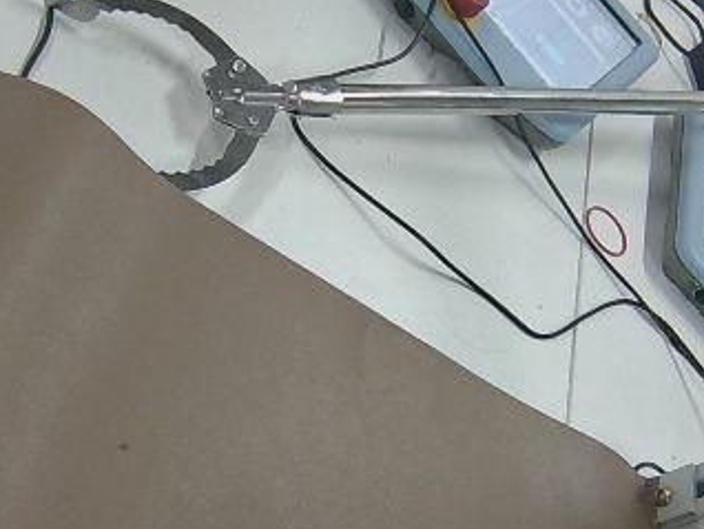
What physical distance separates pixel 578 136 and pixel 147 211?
0.506 metres

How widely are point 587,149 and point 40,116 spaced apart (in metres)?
0.533

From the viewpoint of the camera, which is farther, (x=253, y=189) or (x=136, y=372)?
(x=253, y=189)

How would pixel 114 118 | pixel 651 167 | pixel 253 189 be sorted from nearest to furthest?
1. pixel 114 118
2. pixel 253 189
3. pixel 651 167

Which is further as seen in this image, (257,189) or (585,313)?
(585,313)

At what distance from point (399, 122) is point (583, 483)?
0.313 m

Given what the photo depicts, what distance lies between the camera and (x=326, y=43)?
704 mm

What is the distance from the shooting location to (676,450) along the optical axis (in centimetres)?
70.9

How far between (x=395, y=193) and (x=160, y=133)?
16.9 centimetres

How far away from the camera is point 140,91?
0.581 m

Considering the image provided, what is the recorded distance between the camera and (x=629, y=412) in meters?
0.701

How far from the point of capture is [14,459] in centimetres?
32.5

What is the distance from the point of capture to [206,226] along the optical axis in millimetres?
419

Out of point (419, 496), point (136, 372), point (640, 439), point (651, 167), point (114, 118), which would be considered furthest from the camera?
point (651, 167)

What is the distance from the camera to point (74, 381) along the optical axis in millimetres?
350

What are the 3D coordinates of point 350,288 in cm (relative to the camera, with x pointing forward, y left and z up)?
(60.6, 0.1, -1.4)

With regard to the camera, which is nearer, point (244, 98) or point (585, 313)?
point (244, 98)

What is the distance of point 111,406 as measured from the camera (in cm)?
35.5

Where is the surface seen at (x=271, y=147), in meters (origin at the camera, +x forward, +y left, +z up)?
(0.624, 0.049, 0.071)

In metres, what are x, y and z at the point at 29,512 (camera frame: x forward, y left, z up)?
(0.319, 0.103, -0.079)

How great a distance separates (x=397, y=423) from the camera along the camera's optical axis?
1.406 ft

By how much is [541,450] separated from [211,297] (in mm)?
171

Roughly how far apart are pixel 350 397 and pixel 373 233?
0.233m
